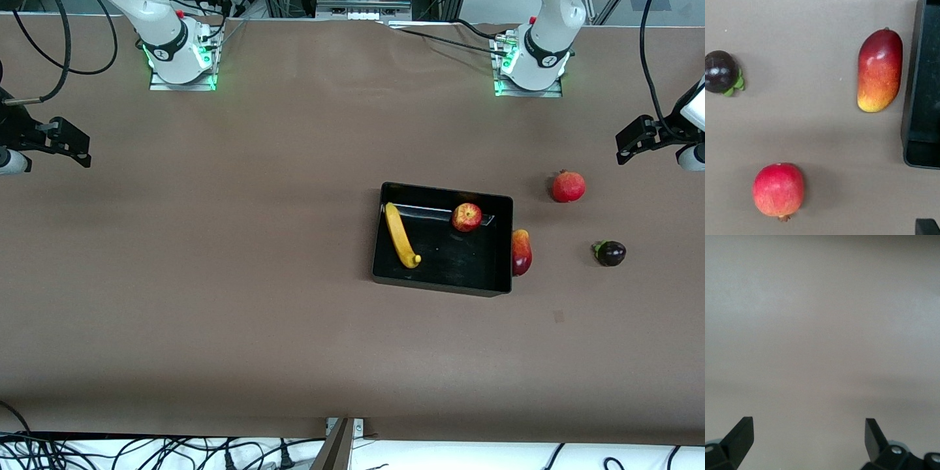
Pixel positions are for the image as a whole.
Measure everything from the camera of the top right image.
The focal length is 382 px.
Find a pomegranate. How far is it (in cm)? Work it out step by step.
Position in the image: (779, 189)
Edges: (778, 163), (778, 218)
Size in pixels = 218 − 163 = 55 px
Physical size ≈ 8.0 cm
Depth = focal length × physical size ÷ size in pixels = 382 × 8.0 ÷ 55 = 55.6 cm
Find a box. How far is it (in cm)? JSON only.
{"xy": [923, 140], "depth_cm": 59.6}
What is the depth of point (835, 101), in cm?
59.2
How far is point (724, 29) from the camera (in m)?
0.584
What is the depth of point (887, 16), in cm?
57.3
